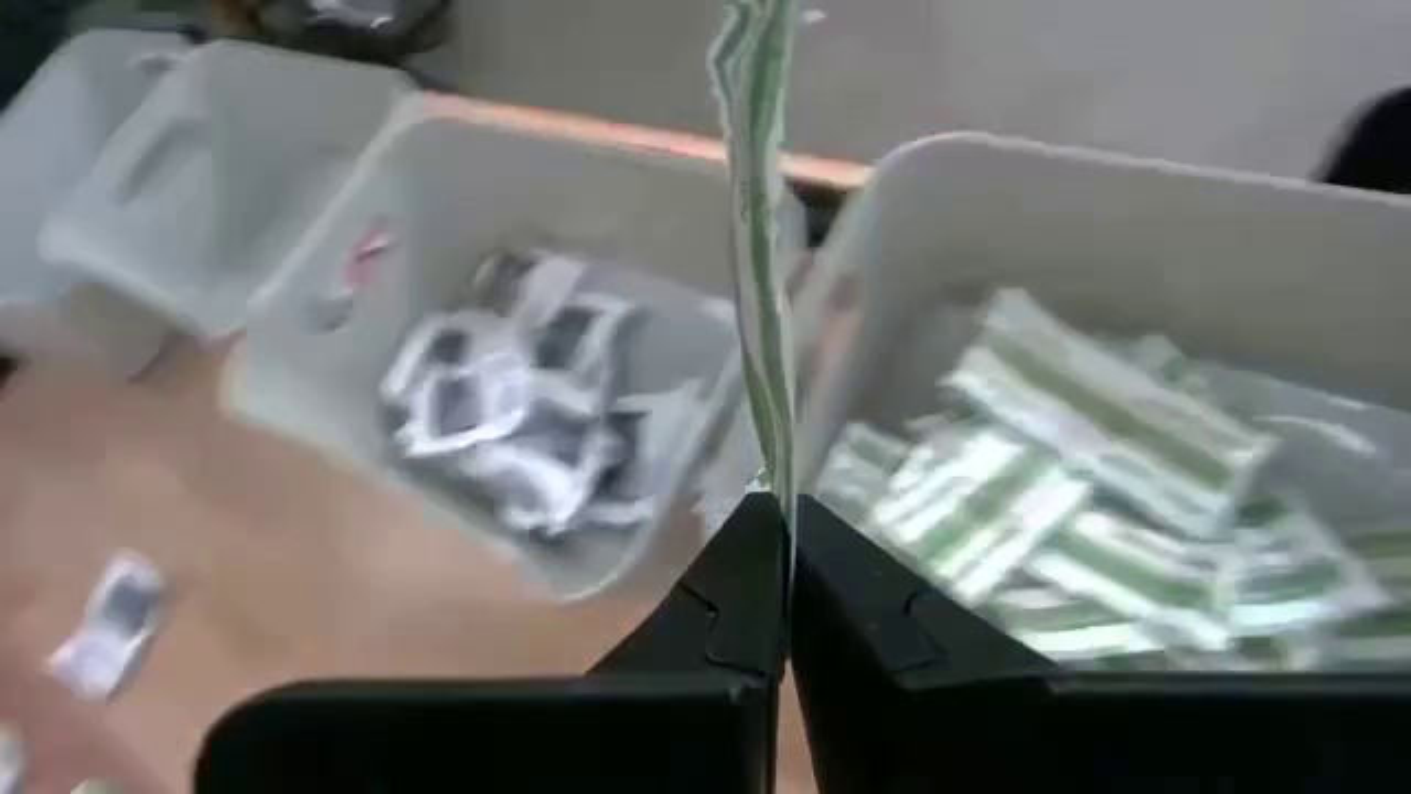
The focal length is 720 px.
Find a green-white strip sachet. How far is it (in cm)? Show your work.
Location: (1158, 444)
Opposite edges: (1078, 465), (1136, 366)
Size in pixels = √((1136 - 1078)² + (465 - 366)²) = 115 px
Actual size ≈ 3.2 cm
Distance from the camera = focal length × actual size / size in pixels = 720 × 3.2 / 115 = 20.0 cm
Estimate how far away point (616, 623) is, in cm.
26.2
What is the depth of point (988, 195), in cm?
20.9
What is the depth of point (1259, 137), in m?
1.117
